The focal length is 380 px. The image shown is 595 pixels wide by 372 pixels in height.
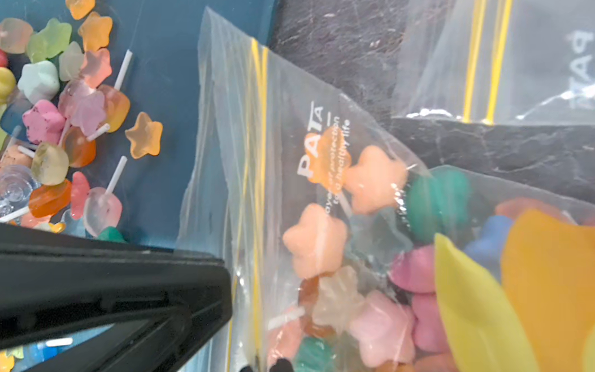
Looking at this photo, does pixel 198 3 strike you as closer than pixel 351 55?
No

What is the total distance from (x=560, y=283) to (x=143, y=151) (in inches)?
6.72

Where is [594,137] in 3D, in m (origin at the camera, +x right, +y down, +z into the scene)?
(0.096, -0.015, 0.134)

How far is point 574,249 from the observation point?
0.378 ft

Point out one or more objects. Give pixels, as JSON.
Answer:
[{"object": "clear ziploc bag", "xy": [313, 155]}]

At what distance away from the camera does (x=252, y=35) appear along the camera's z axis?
0.572 ft

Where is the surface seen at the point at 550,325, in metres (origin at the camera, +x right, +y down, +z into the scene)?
(0.068, 0.035, 0.110)

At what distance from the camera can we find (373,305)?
12.7 cm

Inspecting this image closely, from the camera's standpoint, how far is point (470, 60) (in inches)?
5.82

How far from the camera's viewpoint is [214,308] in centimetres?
10.1

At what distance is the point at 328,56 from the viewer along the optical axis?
16.7 cm

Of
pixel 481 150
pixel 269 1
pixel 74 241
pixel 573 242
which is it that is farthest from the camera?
pixel 269 1

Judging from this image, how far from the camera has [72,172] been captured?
0.20 m

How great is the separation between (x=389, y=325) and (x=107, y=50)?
18.8 centimetres

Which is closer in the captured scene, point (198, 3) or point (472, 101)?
point (472, 101)

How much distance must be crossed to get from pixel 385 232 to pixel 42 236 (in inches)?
3.97

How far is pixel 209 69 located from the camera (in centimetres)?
18.0

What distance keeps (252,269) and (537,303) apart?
0.08 metres
